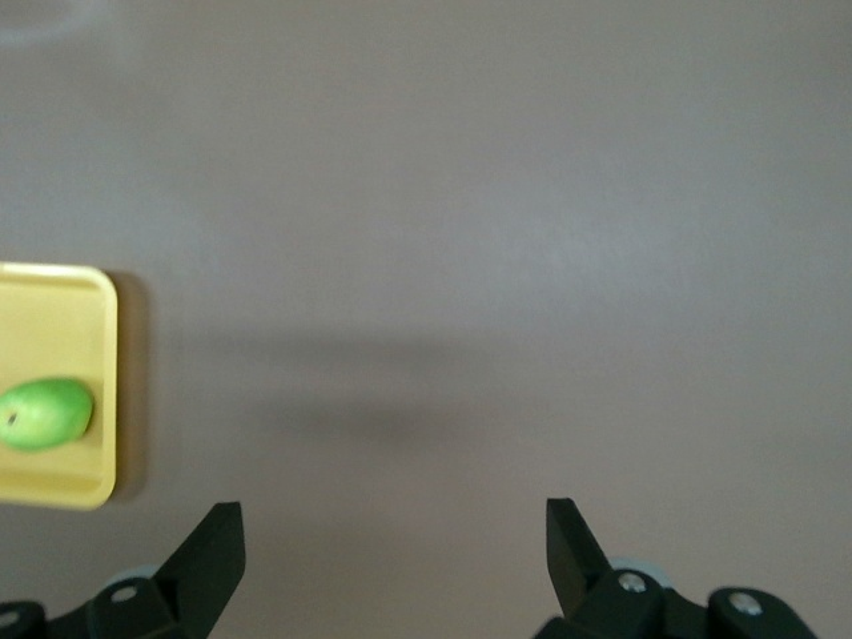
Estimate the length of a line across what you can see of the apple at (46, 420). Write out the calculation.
Physical size ~ 7.3 cm
Edge pixels: (46, 378), (46, 449)
Size in the image = 449 - 378 = 71 px
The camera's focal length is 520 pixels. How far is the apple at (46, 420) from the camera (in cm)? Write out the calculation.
Depth = focal length * physical size / size in the image = 520 * 7.3 / 71 = 53.5 cm
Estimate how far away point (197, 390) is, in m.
0.569
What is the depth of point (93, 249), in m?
0.569
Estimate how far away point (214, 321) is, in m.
0.560
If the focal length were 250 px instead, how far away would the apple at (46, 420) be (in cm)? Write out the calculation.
Depth = focal length * physical size / size in the image = 250 * 7.3 / 71 = 25.7 cm
